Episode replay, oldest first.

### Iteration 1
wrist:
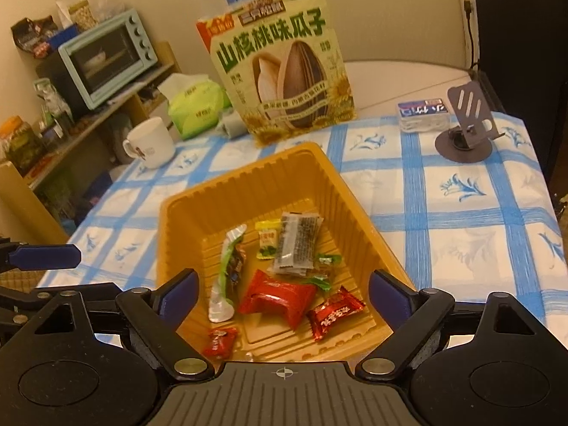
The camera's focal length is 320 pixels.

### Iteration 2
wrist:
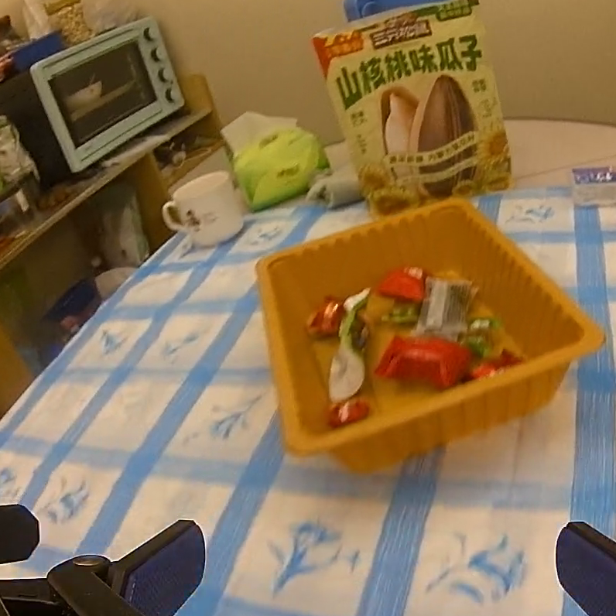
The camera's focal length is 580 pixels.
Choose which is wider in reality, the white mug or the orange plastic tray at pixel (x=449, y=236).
the orange plastic tray
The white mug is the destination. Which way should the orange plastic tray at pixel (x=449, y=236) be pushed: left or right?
left
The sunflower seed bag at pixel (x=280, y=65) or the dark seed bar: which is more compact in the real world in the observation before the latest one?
the dark seed bar
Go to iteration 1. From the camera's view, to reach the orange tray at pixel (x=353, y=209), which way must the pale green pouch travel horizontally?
right
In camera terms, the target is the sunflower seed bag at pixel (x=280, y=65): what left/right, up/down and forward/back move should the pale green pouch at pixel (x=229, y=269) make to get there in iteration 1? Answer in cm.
5.3 centimeters right, then 28.2 centimeters up, then 13.7 centimeters forward
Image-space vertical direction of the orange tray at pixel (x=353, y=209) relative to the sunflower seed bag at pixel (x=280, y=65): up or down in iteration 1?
down
